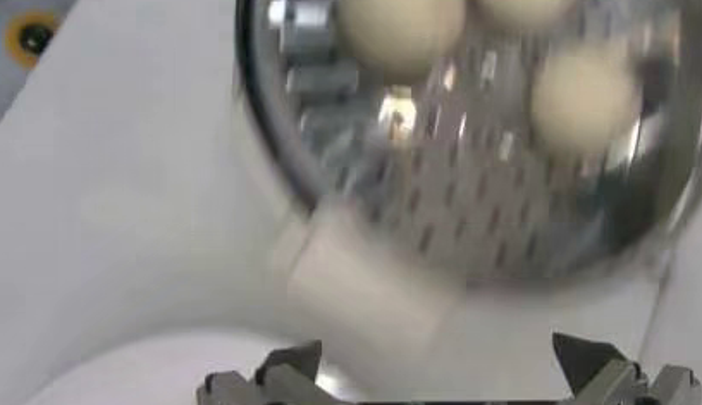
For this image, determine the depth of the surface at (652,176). 32.4 cm
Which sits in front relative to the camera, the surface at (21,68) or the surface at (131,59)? the surface at (131,59)
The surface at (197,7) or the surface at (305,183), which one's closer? the surface at (305,183)
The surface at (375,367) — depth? 46.9 cm
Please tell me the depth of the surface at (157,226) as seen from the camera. 43.7 cm
